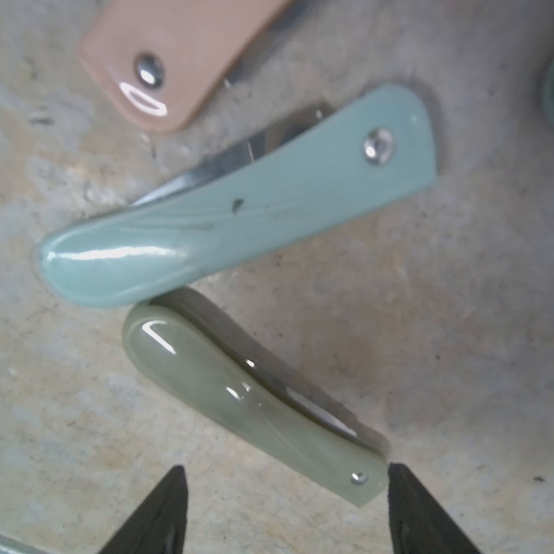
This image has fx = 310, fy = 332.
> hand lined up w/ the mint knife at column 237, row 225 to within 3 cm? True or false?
False
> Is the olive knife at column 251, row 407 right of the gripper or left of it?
Left
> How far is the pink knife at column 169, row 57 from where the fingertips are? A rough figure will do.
10 cm
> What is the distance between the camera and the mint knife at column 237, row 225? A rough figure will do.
7 cm
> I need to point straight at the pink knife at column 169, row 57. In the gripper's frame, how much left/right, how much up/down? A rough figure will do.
2 cm left / 10 cm up
